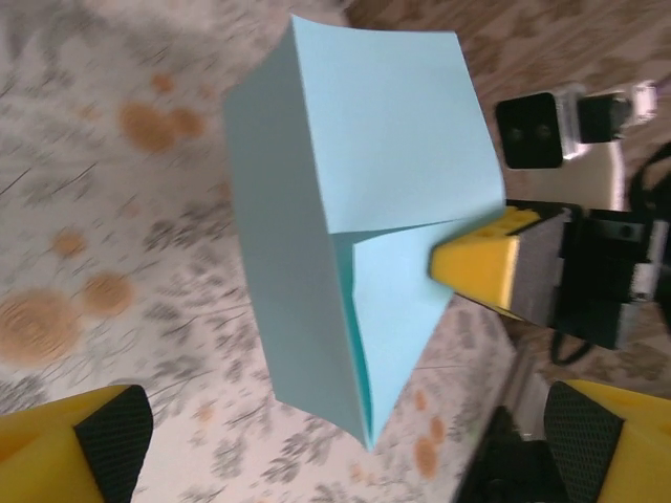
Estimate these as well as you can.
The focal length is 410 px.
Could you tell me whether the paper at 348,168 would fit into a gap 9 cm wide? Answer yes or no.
no
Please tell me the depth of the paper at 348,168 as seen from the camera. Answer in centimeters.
around 17.9 cm
